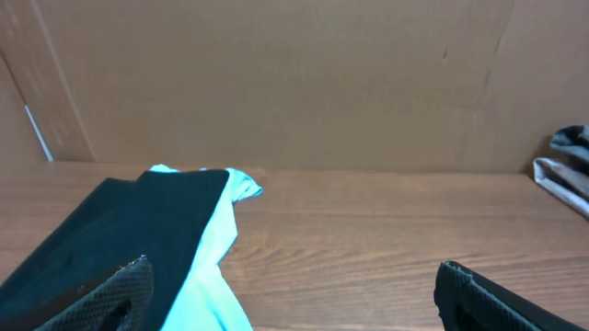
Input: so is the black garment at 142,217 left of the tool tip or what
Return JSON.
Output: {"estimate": true}
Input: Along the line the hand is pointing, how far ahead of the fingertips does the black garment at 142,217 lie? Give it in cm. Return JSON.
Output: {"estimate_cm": 30.4}
